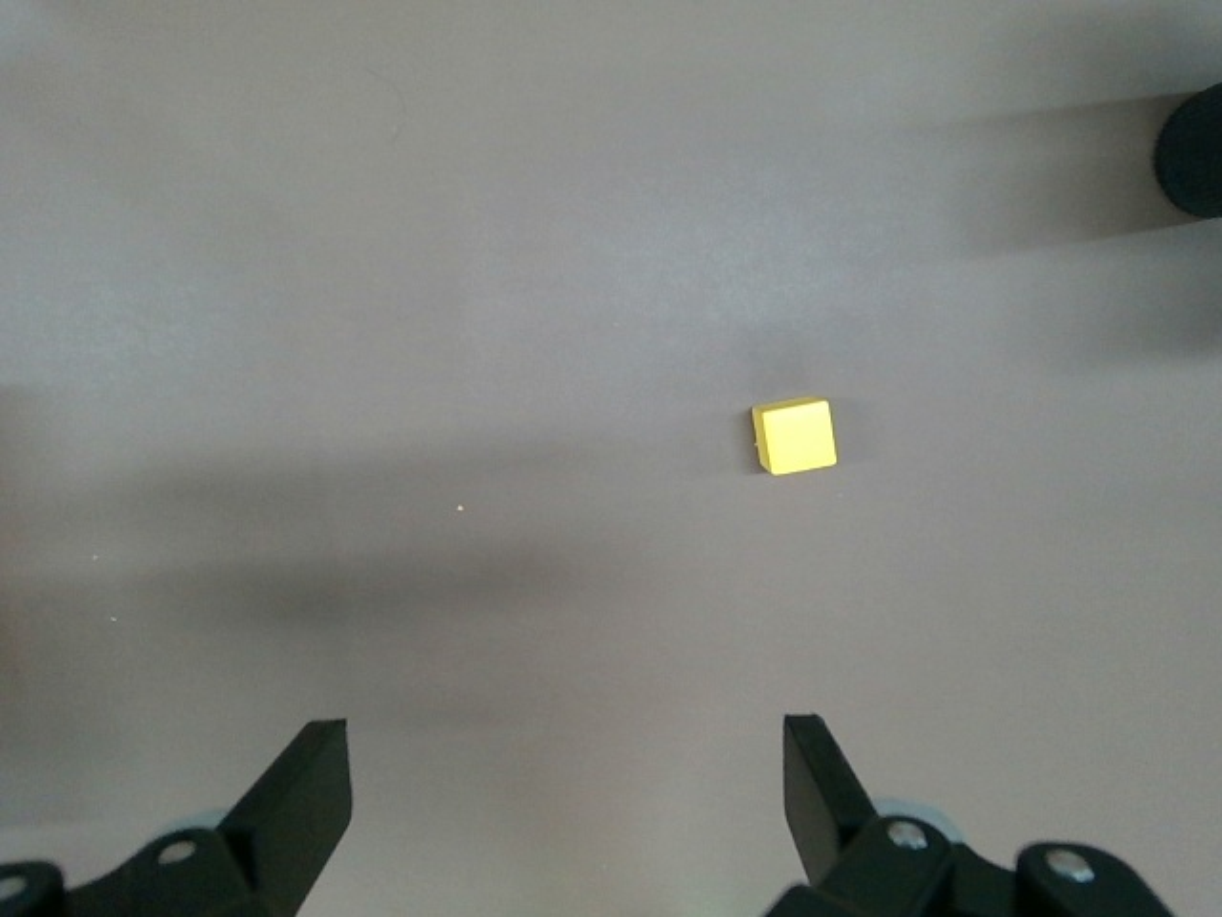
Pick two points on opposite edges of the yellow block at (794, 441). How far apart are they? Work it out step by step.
True span: about 5.6 cm
Edges: (788, 399), (800, 472)
Span in the image = sqrt((800 - 788)^2 + (472 - 399)^2) = 74 px
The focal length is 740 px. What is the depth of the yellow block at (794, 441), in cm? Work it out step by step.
Depth = focal length * true span / span in the image = 740 * 5.6 / 74 = 56.0 cm
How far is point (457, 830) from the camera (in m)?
0.655
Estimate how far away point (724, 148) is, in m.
0.566
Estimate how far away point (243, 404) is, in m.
0.597
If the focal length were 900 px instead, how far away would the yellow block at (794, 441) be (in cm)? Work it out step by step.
Depth = focal length * true span / span in the image = 900 * 5.6 / 74 = 68.1 cm
